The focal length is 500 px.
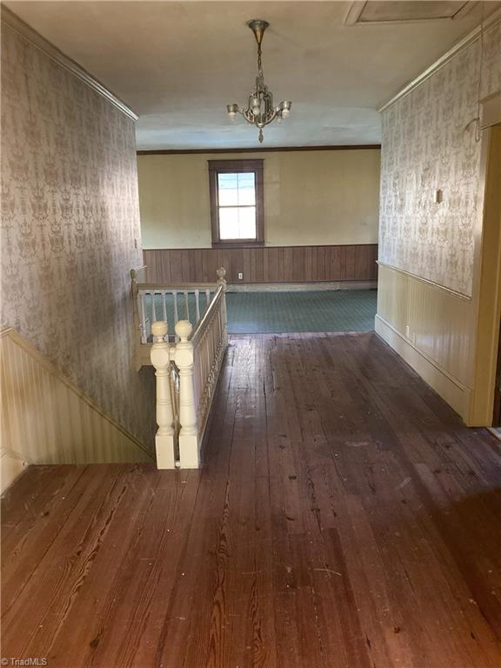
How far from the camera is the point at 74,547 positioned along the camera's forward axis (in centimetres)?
219

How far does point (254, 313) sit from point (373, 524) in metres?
5.93

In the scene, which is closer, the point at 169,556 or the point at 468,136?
the point at 169,556

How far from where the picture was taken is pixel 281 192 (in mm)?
10102

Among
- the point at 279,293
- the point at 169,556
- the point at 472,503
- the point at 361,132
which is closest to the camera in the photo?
the point at 169,556

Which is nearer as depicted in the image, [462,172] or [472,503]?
[472,503]

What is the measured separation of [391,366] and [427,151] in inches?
80.0

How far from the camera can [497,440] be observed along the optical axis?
331 centimetres

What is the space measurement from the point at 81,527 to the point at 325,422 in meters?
1.90

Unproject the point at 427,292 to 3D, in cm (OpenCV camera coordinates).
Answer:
(160, -37, 454)

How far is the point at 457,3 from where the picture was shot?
9.57 feet

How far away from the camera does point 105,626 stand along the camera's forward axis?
1773mm

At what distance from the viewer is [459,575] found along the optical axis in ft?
6.63

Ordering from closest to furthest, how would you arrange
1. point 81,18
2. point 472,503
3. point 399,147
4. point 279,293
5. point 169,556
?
1. point 169,556
2. point 472,503
3. point 81,18
4. point 399,147
5. point 279,293

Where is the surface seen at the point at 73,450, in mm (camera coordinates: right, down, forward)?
(-1394, 915, 3945)

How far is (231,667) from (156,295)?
932 centimetres

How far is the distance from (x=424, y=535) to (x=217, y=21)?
321 centimetres

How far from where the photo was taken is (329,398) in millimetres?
4152

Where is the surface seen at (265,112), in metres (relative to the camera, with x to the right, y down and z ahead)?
(0.11, -1.64, 3.70)

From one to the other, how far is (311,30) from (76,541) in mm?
3412

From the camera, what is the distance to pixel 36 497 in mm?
2611

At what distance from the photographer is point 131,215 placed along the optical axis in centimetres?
604

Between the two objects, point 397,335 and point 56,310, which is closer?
point 56,310
